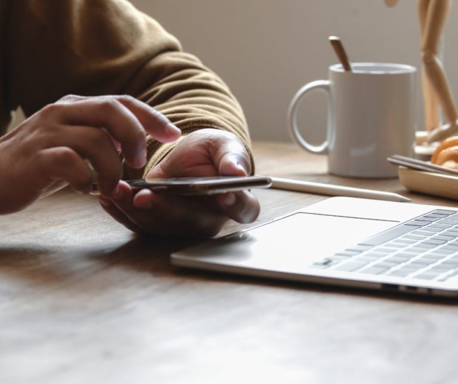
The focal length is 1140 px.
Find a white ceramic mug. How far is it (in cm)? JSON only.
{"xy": [363, 117], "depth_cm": 117.4}
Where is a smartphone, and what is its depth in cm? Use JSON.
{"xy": [199, 185], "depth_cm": 77.0}
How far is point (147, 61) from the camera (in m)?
1.240
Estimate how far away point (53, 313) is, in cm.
68.1
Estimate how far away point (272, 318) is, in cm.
67.4
